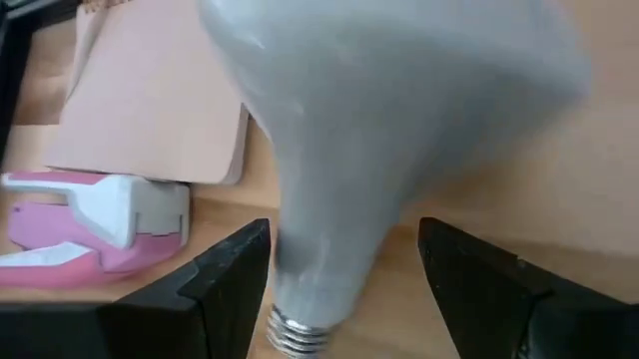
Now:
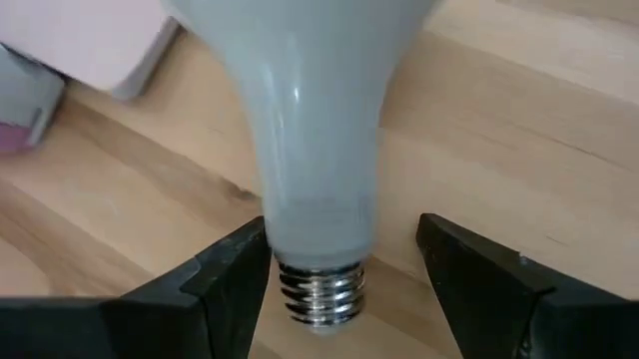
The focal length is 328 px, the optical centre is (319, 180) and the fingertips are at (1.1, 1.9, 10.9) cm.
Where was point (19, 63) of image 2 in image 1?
[159, 188]
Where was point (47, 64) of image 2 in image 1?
[176, 179]
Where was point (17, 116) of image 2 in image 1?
[169, 226]
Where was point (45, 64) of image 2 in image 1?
[175, 180]
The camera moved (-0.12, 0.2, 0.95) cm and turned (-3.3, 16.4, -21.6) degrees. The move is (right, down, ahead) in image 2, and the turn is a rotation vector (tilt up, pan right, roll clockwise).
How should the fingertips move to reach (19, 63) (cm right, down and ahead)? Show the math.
Match in image 1: (159, 188)
Lens distortion: small, but the parallax is too slight for a reliable depth
Depth by eye ~ 12.4 cm
Right of the camera ~ -11.5 cm
Down from the camera ~ -4.5 cm
From the fingertips = (right, down, depth) - fingertips = (-11.5, -4.5, 12.4) - (1.1, 1.9, 10.9) = (-12.6, -6.4, 1.5) cm
Would closing now pinch that exact spot? no
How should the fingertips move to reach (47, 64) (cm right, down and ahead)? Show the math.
Match in image 1: (176, 179)
Lens distortion: small, but the parallax is too slight for a reliable depth
Depth by eye ~ 12.8 cm
Right of the camera ~ -10.8 cm
Down from the camera ~ -4.6 cm
From the fingertips = (right, down, depth) - fingertips = (-10.8, -4.6, 12.8) - (1.1, 1.9, 10.9) = (-11.9, -6.5, 1.9) cm
Would closing now pinch that exact spot? no
